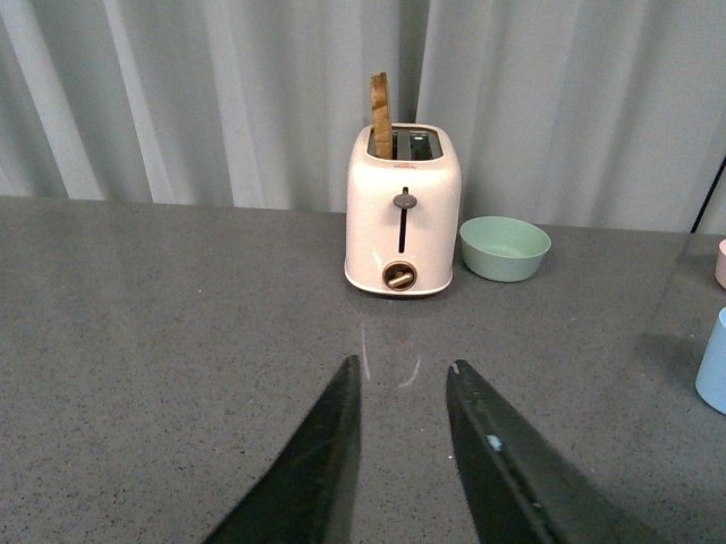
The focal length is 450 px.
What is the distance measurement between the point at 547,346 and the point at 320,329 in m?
0.249

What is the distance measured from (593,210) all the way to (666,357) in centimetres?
34.3

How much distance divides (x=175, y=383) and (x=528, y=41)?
2.019 feet

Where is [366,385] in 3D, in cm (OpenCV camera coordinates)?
(0.4, 10.3, 43.5)

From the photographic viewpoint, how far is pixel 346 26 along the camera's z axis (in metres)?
0.611

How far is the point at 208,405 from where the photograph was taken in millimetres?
412

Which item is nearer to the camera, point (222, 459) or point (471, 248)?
point (222, 459)

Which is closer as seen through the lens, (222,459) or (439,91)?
(222,459)

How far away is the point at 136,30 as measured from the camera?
64.1 cm

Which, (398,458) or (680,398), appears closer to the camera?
(398,458)

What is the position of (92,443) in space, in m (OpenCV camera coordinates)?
(-0.226, 0.138, 0.375)

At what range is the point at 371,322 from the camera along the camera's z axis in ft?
1.712

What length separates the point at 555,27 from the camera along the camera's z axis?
1.960 feet

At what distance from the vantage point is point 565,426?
396 mm

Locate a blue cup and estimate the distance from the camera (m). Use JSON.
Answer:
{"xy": [714, 363], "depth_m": 0.406}

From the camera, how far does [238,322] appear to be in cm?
51.9

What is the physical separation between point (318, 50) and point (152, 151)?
12.54 inches

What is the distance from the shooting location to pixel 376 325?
0.516 metres
